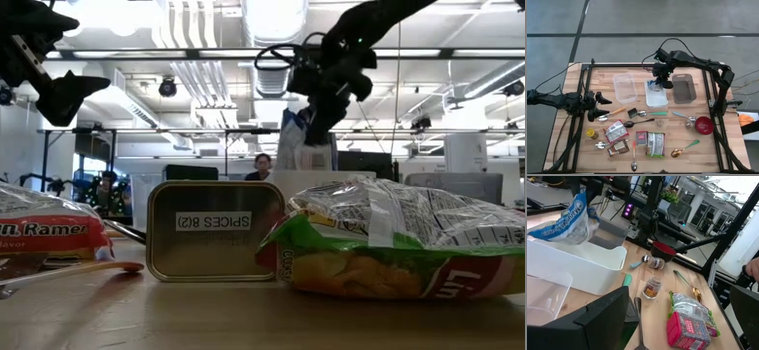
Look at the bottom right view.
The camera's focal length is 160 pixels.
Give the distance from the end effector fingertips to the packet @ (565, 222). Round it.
approximately 0.29 meters
